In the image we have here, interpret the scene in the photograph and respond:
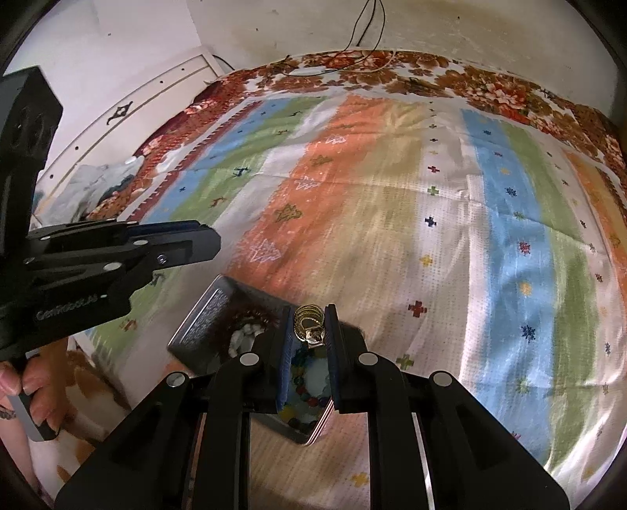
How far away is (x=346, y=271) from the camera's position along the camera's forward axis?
0.26 metres

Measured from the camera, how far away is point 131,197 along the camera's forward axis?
0.48m

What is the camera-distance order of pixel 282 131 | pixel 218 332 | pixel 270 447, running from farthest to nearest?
1. pixel 282 131
2. pixel 218 332
3. pixel 270 447

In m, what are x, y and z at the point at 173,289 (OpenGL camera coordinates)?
(-0.185, -0.043, -0.280)

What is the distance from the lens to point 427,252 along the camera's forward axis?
0.824 ft

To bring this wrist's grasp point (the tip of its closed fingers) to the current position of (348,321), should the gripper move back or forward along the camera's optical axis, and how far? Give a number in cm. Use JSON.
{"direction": "forward", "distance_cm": 9.8}

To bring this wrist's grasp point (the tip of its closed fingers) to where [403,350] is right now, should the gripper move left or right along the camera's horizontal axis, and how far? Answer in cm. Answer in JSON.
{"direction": "right", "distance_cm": 8.1}

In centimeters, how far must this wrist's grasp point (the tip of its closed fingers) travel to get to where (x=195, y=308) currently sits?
11.8

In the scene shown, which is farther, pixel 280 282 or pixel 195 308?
pixel 280 282

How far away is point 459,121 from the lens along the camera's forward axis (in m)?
0.41

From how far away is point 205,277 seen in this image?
0.28 meters

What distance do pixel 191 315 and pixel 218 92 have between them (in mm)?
1027

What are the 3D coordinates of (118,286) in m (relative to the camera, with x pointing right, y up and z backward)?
(-0.066, -0.010, -0.062)

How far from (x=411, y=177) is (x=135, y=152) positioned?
35.94 inches

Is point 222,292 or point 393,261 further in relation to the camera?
point 393,261

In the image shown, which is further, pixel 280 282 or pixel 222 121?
pixel 222 121

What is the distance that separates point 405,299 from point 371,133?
342 mm

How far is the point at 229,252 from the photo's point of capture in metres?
0.30

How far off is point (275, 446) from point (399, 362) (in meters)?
0.13

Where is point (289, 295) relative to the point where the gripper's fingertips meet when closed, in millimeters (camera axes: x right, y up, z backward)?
(-27, -5, -127)

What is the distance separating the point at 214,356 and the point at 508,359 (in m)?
0.30

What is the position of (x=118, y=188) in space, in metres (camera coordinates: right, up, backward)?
(-0.562, 0.197, -0.509)

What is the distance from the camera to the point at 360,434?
15.5 cm

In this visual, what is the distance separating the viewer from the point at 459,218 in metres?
0.27

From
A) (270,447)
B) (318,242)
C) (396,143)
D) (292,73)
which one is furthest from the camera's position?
(292,73)

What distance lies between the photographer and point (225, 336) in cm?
22.7

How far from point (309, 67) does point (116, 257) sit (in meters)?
1.02
